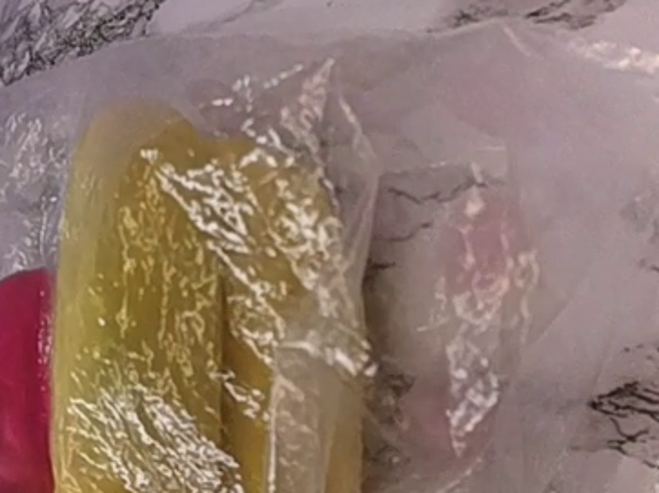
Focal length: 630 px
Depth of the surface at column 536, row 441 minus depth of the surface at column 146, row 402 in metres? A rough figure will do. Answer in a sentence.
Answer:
It's 0.02 m deeper.
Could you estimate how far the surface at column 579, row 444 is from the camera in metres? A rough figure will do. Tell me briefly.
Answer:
0.11 m from the camera.
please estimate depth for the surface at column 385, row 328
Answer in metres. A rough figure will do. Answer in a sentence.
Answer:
I'd estimate 0.14 m.
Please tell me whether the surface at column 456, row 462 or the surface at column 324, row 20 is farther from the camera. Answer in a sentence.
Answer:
The surface at column 324, row 20 is deeper.
